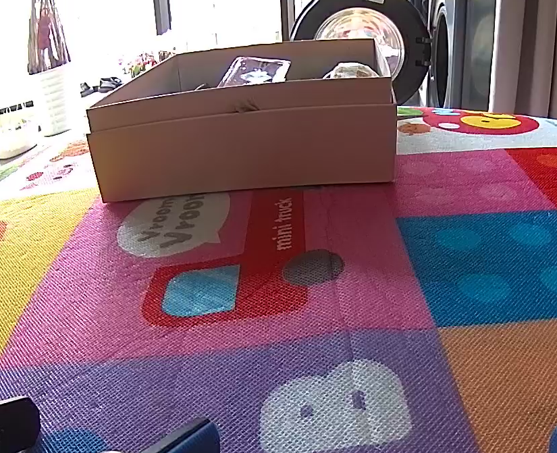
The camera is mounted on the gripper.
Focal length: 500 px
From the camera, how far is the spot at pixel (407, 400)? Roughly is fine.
0.16 metres
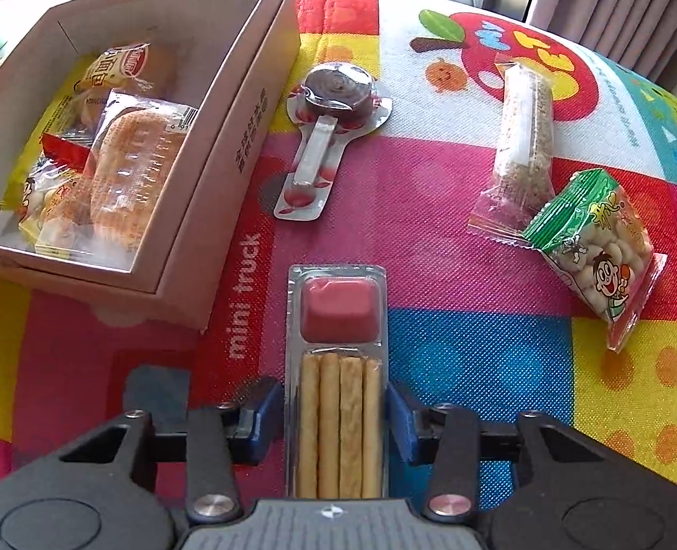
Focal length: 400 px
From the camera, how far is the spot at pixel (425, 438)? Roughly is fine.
0.09 metres
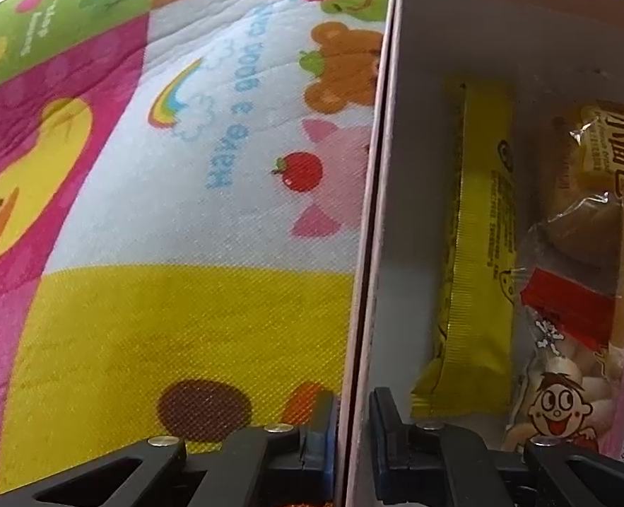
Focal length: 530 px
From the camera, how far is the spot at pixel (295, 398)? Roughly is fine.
0.17 metres
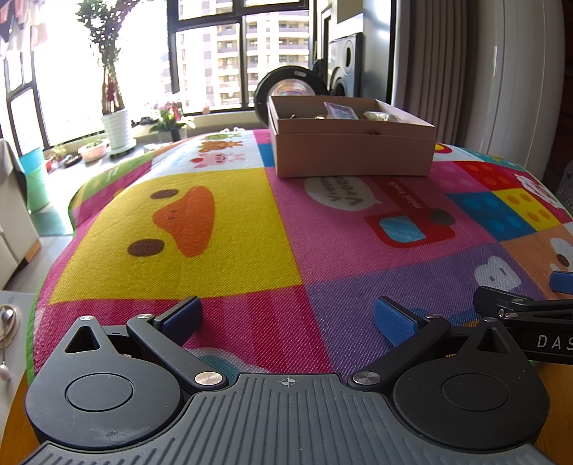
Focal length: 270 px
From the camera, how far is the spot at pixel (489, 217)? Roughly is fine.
0.24 metres
